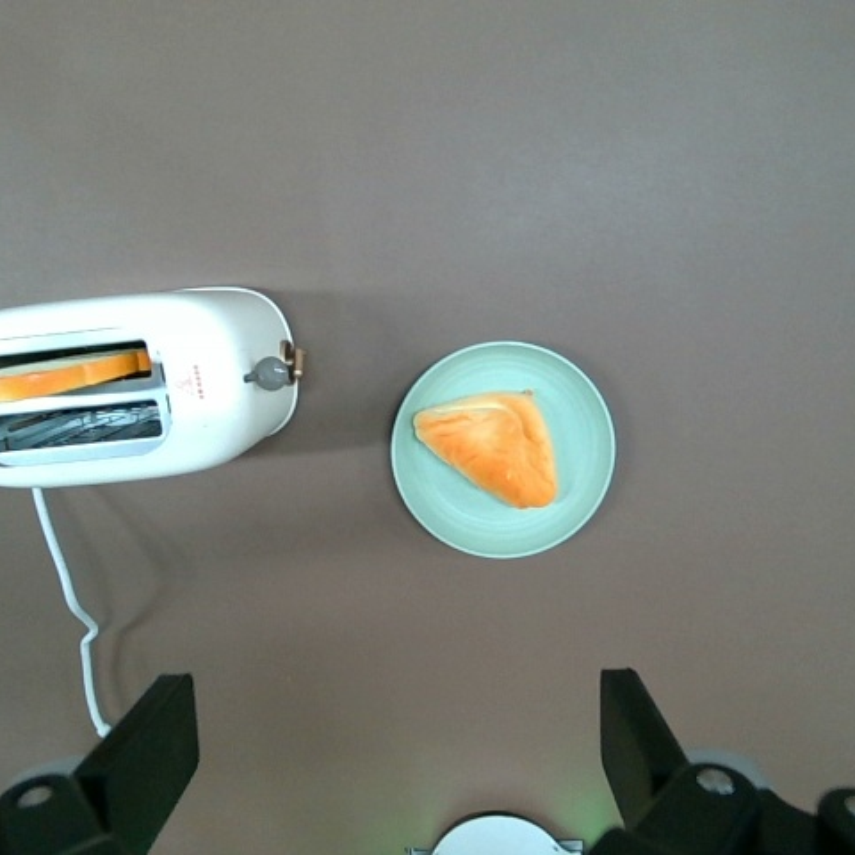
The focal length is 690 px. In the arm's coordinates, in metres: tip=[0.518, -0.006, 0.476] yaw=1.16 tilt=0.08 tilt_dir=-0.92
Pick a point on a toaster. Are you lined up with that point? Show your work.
Toaster: at (203, 387)
Spot straight below the gripper: (459, 383)
Error right in the image ~ -0.170 m
Error up in the image ~ 0.021 m
Image right, in the arm's axes = (cos(yaw), sin(yaw)) = (cos(1.16), sin(1.16)) = (0.399, 0.917)
Image up, in the arm's axes = (-sin(yaw), cos(yaw)) = (-0.917, 0.399)
Move = error right * image right + error up * image up = -0.170 * (0.399, 0.917) + 0.021 * (-0.917, 0.399) = (-0.087, -0.148) m
Target = tip + move = (0.518, -0.006) + (-0.087, -0.148) = (0.431, -0.154) m
Length of the move = sqrt((-0.087)**2 + (-0.148)**2) = 0.172 m
Lined up (within 0.02 m)? 0.172 >= 0.02, so no
